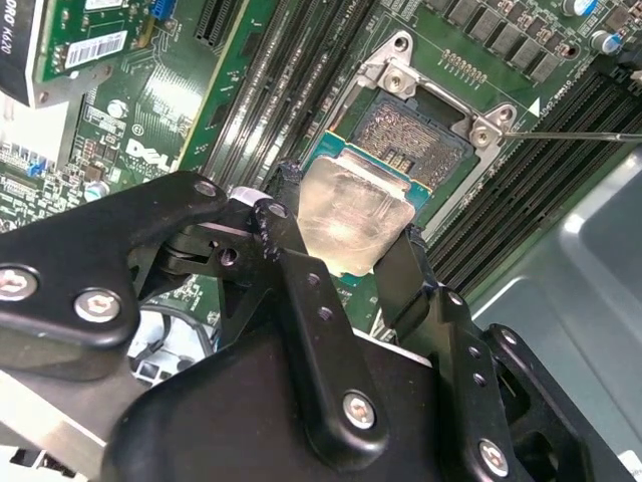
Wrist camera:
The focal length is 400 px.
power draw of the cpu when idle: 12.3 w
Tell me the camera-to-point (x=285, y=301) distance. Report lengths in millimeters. about 80mm
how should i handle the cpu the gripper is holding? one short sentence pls hold it by its edges and keep it off the delicate socket pins until it's lined up.
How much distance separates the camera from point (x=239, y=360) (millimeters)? about 67mm
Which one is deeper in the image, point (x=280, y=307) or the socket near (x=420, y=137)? the socket near (x=420, y=137)
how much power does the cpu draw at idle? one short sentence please the cpu draws 12.3 w at idle.
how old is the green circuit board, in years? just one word unknown
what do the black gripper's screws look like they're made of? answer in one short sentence they look like they're made of shiny metal.
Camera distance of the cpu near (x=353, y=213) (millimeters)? about 143mm
